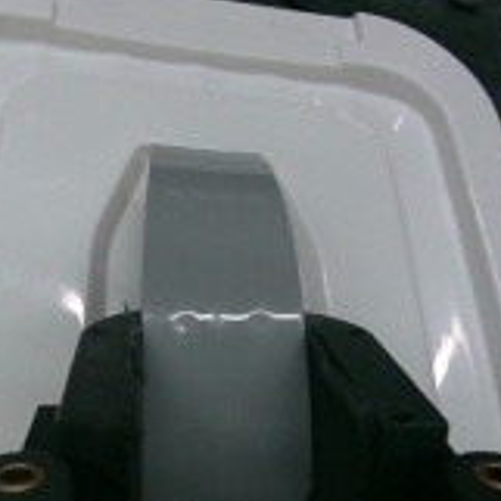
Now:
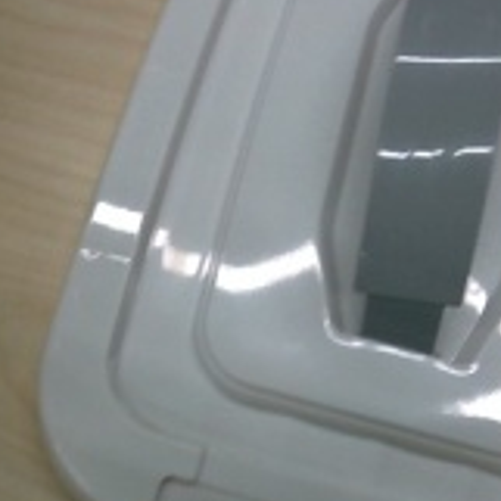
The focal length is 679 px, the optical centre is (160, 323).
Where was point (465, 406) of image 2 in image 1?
out of view
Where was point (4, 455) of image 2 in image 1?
out of view
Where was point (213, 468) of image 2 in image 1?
out of view
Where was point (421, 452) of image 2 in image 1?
out of view
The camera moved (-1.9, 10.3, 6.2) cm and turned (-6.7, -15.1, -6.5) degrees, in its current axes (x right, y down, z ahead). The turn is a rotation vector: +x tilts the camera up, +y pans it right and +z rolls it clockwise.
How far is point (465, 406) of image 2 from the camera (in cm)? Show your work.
Same point in image 1: out of view, so can't triangulate
Depth: about 16.6 cm
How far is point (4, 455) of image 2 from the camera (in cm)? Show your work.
Same point in image 1: out of view, so can't triangulate
Depth: about 17.0 cm
